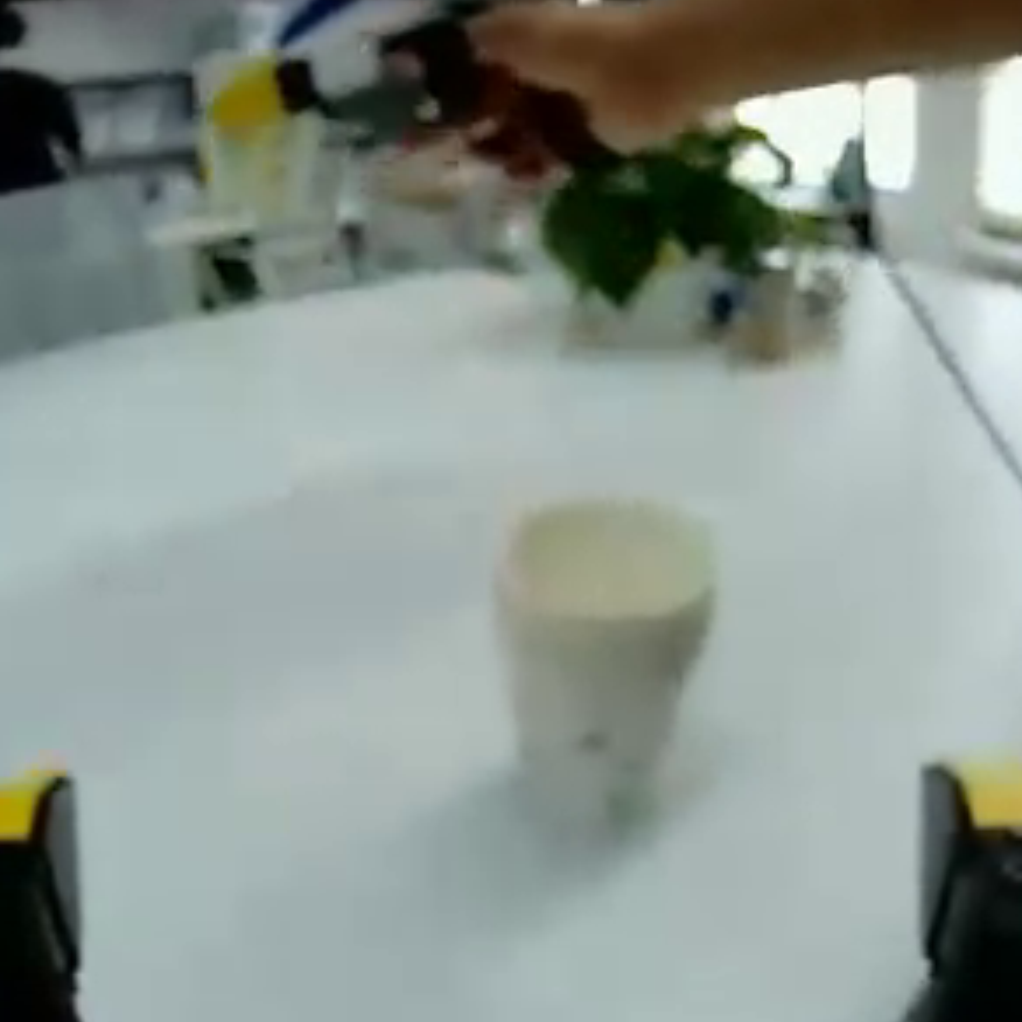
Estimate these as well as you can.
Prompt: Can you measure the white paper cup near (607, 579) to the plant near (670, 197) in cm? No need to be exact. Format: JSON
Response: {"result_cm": 65}

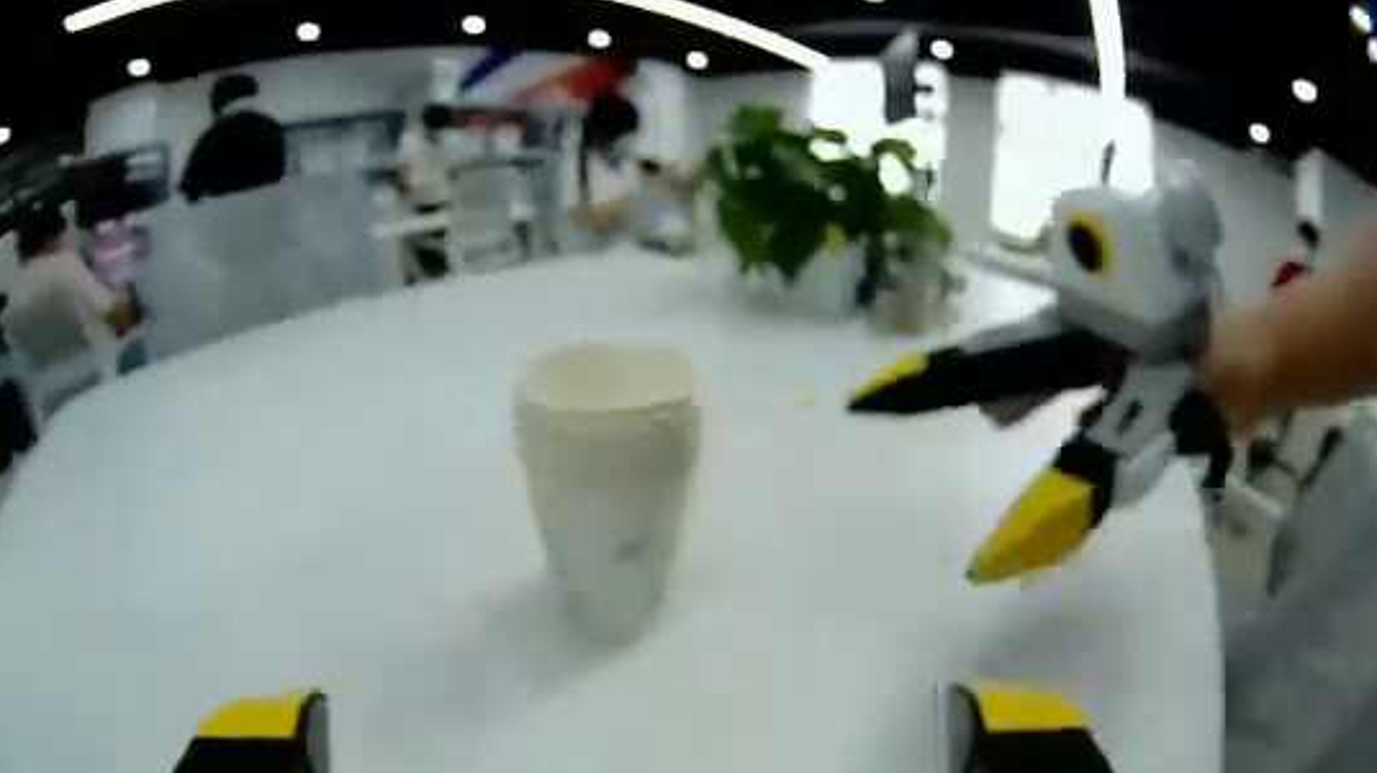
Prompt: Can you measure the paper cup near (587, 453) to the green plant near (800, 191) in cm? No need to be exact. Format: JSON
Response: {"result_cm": 59}

